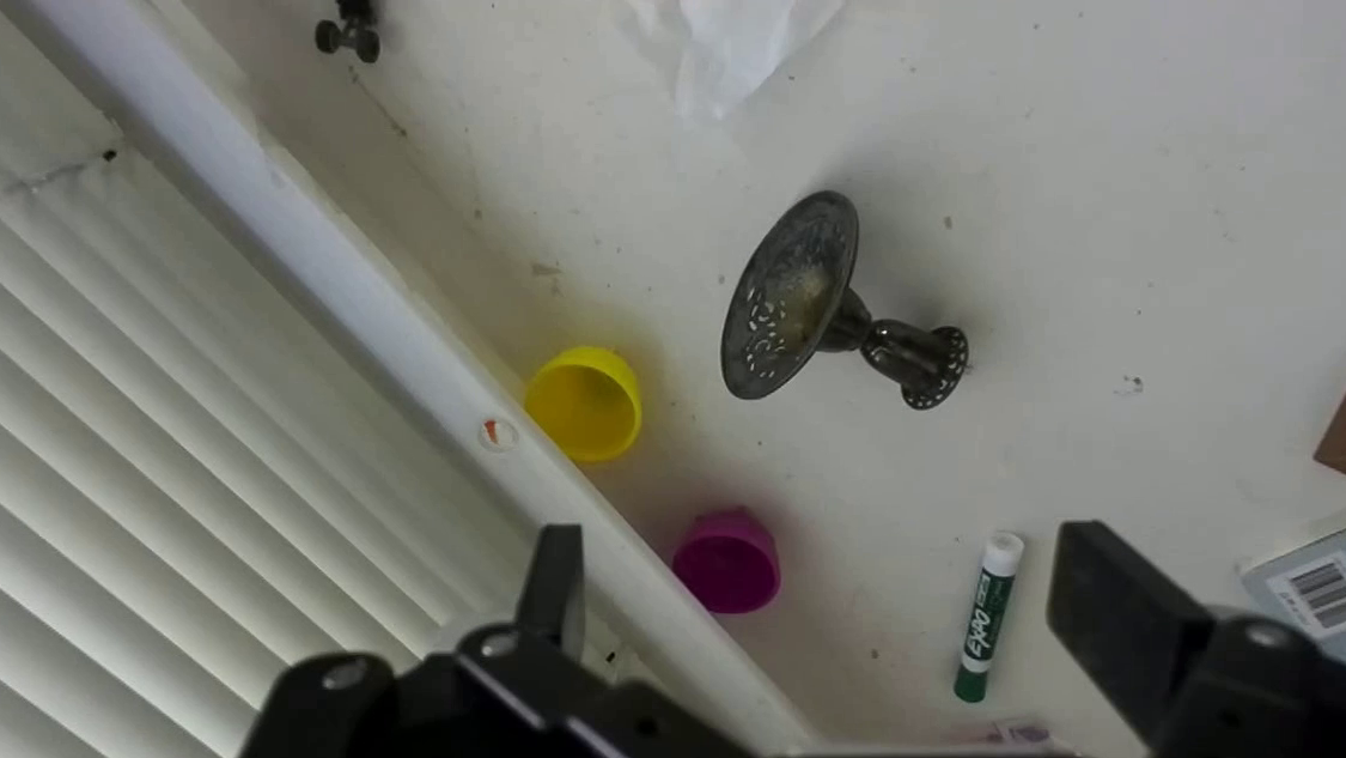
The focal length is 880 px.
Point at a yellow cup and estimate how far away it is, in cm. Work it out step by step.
Pixel: (585, 406)
Edges: (549, 361), (633, 445)
Apparent size = sqrt((633 - 549)**2 + (445 - 361)**2) = 119 px
True size ~ 6.1 cm
Depth = focal length * true size / apparent size = 880 * 6.1 / 119 = 45.1 cm
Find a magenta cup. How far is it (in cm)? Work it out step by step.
Pixel: (728, 562)
Edges: (693, 521), (768, 603)
Apparent size = sqrt((768 - 693)**2 + (603 - 521)**2) = 111 px
True size ~ 6.3 cm
Depth = focal length * true size / apparent size = 880 * 6.3 / 111 = 49.9 cm
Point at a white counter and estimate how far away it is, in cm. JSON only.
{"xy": [1083, 262], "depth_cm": 39.0}
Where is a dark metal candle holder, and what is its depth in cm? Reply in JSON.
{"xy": [803, 307], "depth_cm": 38.0}
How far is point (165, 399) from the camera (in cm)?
33.8
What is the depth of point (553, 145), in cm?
40.5
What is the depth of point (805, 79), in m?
0.370
